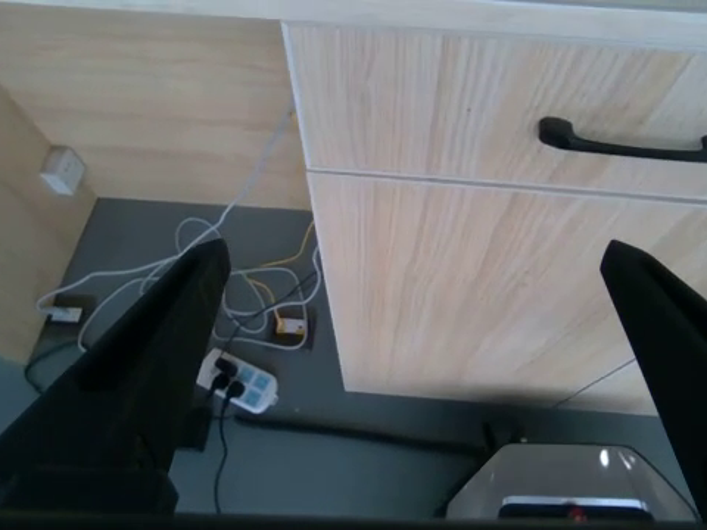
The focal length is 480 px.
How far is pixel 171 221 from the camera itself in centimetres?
122.0

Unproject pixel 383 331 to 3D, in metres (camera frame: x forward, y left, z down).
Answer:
(0.681, -0.043, 0.093)

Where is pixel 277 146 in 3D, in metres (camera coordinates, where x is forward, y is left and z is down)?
(1.032, 0.154, -0.244)

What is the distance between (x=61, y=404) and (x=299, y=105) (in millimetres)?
276

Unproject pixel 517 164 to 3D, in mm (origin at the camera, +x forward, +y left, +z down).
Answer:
(353, -120, -73)

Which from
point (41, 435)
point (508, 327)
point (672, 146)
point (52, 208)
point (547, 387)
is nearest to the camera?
point (41, 435)

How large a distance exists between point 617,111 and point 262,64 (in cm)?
68.7

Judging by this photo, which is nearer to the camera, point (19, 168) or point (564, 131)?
point (564, 131)

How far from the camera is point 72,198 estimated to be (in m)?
1.173

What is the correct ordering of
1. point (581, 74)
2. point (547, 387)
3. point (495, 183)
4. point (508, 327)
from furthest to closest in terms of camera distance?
point (547, 387)
point (508, 327)
point (495, 183)
point (581, 74)

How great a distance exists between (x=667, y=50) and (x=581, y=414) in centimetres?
92.1

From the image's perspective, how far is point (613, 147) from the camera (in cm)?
30.6

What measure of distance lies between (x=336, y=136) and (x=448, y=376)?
1.970 feet

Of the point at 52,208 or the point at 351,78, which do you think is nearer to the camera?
the point at 351,78

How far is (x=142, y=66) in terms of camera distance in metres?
0.895

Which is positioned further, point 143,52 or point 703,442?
point 143,52

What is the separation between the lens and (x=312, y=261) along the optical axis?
116.8 centimetres

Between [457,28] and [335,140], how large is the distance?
119 millimetres

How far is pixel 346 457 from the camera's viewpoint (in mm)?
994

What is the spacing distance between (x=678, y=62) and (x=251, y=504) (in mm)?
980

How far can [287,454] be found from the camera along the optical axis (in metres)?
0.999

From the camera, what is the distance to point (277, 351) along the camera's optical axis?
107.9cm

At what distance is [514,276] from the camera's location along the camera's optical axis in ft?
1.653
